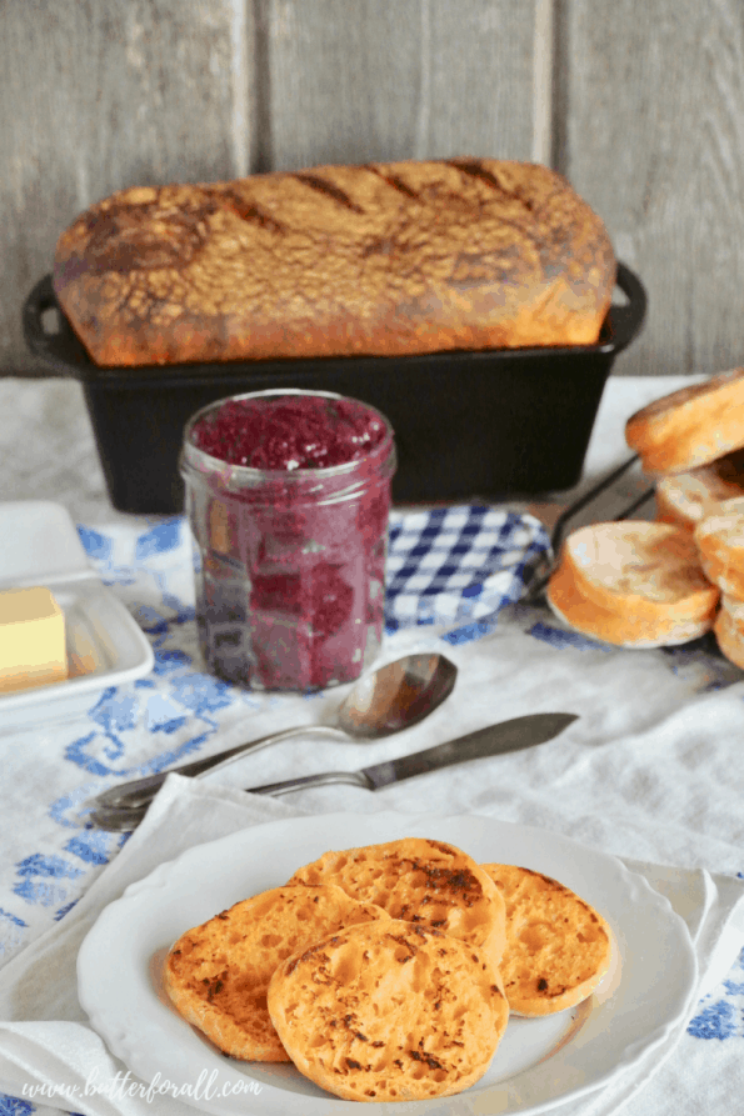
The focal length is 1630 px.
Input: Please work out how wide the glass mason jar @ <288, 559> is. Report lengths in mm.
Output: 73 millimeters.
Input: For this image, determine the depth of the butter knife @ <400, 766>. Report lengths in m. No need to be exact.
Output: 0.60 meters.
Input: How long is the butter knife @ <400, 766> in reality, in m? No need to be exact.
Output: 0.18 meters.
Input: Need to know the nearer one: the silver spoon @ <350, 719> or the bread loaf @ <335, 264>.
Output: The silver spoon.
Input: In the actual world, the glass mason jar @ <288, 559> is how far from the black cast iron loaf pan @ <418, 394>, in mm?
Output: 158 millimeters.
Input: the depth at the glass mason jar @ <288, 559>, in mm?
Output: 621 millimeters.
